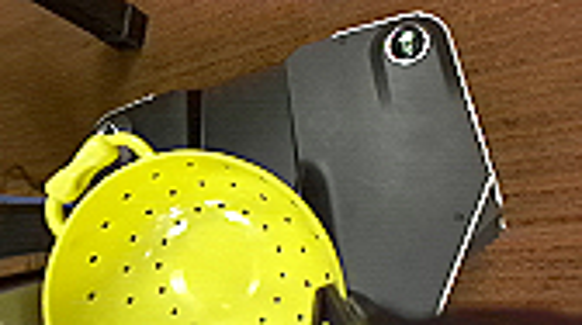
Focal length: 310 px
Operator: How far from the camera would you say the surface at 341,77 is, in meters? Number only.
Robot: 0.45
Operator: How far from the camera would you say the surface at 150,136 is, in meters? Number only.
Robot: 0.57
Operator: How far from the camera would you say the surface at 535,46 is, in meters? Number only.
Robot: 0.47
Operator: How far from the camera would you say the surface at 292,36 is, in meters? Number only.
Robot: 0.72
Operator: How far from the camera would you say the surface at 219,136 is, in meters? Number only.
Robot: 0.56
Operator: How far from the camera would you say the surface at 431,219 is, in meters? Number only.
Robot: 0.37
